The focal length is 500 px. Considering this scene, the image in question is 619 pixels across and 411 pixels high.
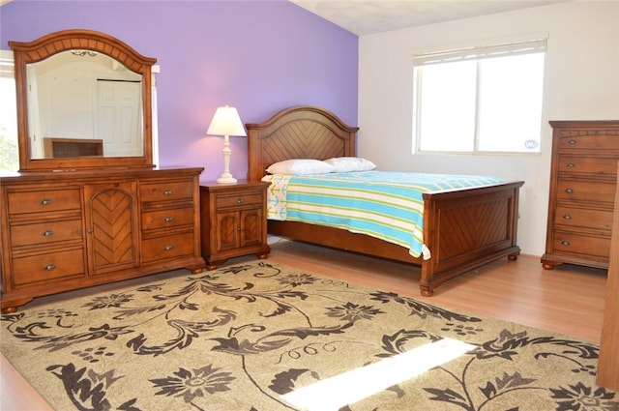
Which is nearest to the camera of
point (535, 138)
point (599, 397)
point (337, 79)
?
point (599, 397)

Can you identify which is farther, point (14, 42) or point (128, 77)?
point (128, 77)

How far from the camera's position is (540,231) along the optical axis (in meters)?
4.86

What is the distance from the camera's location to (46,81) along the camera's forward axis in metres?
3.64

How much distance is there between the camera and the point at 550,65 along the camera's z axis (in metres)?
4.68

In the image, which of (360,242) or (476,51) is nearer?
(360,242)

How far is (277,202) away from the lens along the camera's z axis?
482cm

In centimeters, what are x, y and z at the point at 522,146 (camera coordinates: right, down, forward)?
(212, -59, 500)

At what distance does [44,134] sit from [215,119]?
4.54 ft

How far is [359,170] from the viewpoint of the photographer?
18.0 ft

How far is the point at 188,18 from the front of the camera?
4484 millimetres

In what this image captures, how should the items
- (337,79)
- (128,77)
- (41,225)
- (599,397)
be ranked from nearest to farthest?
(599,397)
(41,225)
(128,77)
(337,79)

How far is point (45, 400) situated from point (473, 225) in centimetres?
316

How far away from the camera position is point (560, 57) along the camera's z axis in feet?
15.1

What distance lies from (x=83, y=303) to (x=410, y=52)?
424 cm

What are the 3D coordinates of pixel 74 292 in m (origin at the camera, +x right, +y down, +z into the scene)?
(-1.71, 0.64, 3.67)

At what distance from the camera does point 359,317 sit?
10.4 feet

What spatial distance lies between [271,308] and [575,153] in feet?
9.26

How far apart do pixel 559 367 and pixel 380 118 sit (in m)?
4.06

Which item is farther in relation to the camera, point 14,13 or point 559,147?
point 559,147

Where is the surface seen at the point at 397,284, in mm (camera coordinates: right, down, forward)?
(683, 618, 3920)

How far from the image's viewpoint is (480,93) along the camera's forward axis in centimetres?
525

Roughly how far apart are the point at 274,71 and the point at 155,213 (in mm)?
2168
